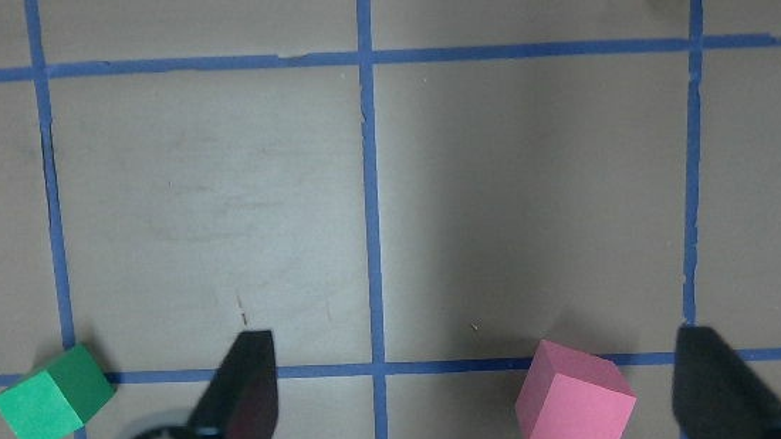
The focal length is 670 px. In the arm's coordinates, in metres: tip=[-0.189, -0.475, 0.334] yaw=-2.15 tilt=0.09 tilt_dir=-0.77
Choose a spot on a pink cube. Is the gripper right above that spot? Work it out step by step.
Pink cube: at (577, 401)
Spot straight below the gripper: (444, 180)
Offset right in the image ~ 0.088 m
Offset up in the image ~ -0.146 m
Image right, in the arm's axes = (cos(yaw), sin(yaw)) = (cos(-2.15), sin(-2.15)) = (-0.547, -0.837)
Image up, in the arm's axes = (-sin(yaw), cos(yaw)) = (0.837, -0.547)
Move = offset right * image right + offset up * image up = 0.088 * (-0.547, -0.837) + (-0.146) * (0.837, -0.547) = (-0.170, 0.006) m
Goal = tip + move = (-0.189, -0.475) + (-0.170, 0.006) = (-0.359, -0.469) m
Length of the move = sqrt((-0.170)**2 + 0.006**2) = 0.170 m
Lined up (within 0.02 m)? 0.170 >= 0.02, so no
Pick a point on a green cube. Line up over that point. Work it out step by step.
Green cube: at (60, 395)
Spot straight below the gripper: (444, 180)
Offset right in the image ~ -0.276 m
Offset up in the image ~ -0.147 m
Image right, in the arm's axes = (cos(yaw), sin(yaw)) = (cos(-2.15), sin(-2.15)) = (-0.547, -0.837)
Image up, in the arm's axes = (-sin(yaw), cos(yaw)) = (0.837, -0.547)
Move = offset right * image right + offset up * image up = -0.276 * (-0.547, -0.837) + (-0.147) * (0.837, -0.547) = (0.028, 0.311) m
Goal = tip + move = (-0.189, -0.475) + (0.028, 0.311) = (-0.161, -0.164) m
Length of the move = sqrt(0.028**2 + 0.311**2) = 0.312 m
Already lined up (within 0.02 m)? 0.312 >= 0.02, so no
